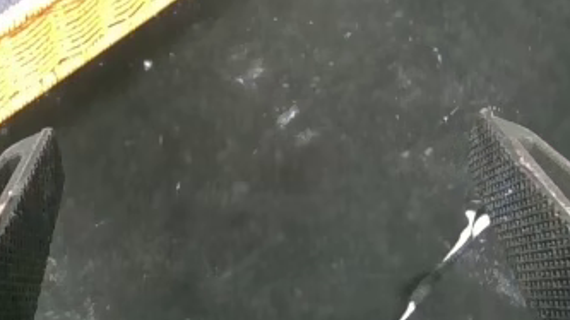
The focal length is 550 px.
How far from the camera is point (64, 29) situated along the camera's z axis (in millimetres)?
290

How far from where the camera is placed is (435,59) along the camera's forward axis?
13.89 inches

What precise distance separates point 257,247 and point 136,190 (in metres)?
0.072

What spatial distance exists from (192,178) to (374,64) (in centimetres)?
13.3

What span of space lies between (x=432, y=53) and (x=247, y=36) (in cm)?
11.5

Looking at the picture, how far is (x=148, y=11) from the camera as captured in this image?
33.4 centimetres

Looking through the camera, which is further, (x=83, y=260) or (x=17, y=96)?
(x=17, y=96)

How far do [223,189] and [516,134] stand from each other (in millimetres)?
203

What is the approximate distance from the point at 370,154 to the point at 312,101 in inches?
1.81

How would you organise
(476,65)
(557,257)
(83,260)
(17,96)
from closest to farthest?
(557,257) < (83,260) < (17,96) < (476,65)

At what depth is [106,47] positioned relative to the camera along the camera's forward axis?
328 mm

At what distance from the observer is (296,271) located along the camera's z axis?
0.288 metres

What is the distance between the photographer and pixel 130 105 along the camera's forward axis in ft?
1.033

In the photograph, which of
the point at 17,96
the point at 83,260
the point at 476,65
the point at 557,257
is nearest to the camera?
the point at 557,257

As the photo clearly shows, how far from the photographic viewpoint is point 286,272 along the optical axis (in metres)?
0.287

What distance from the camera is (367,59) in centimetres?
34.7

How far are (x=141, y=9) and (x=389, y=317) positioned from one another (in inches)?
8.83

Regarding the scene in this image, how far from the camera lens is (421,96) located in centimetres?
34.0

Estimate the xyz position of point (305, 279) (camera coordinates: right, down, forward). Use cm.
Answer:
(1.0, 6.1, 28.7)

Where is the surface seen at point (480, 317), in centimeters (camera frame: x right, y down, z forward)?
(9.7, 7.9, 28.9)

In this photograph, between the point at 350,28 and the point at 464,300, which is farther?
the point at 350,28

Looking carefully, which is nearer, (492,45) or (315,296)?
(315,296)

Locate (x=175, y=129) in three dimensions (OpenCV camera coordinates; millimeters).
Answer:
(-63, -18, 312)
